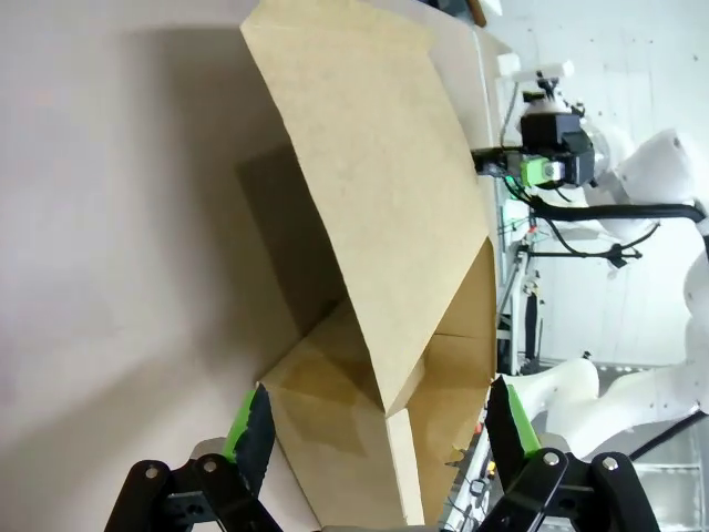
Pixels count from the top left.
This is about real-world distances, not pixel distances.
Question: Any idea how far point column 623, row 37 is from point column 584, row 74? A rough figure will do. Answer in a sentence.
Answer: It comes to 453 millimetres.

Question: Which of point column 584, row 74 and point column 283, row 317 is the camera farther from? Answer in a sentence.
Answer: I think point column 584, row 74.

Question: How distant is point column 283, row 317 from point column 229, row 178? A rough figure will do. Answer in a sentence.
Answer: It comes to 92 millimetres.

Question: Give the 3D distance separating point column 206, row 81 and point column 574, row 79. A rough figure will do. Answer in a sentence.
Answer: That's roughly 3085 millimetres.

Question: Let me know the depth of point column 623, row 37. A rough figure will do. Answer in a sentence.
Answer: I'd say 2045 millimetres.

Question: Is point column 74, row 300 more in the foreground than point column 229, row 178? (Y/N)
Answer: Y.

Question: camera to point column 206, row 81 distance pls
A rough figure will do. Tell me briefly.
Answer: Somewhere near 183 millimetres.

Question: Less than 4000 millimetres between the lens and point column 574, row 79? (Y/N)
Answer: Y.

